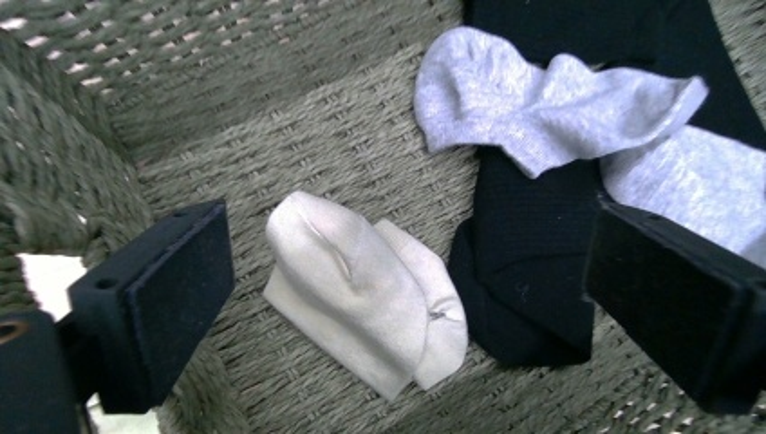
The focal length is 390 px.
- grey sock pixel: (544, 100)
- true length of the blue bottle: Not in view.
- cream sock pixel: (362, 292)
